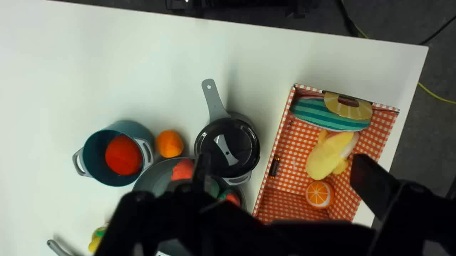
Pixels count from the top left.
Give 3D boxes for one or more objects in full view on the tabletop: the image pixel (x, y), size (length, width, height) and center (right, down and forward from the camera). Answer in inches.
- orange fruit toy: [169, 144], [2.1, 1.8, 1.7], [-4.5, 1.1, 20.8] in
- orange fruit toy: [319, 194], [2.0, 1.7, 2.3], [7.3, 5.1, 21.2] in

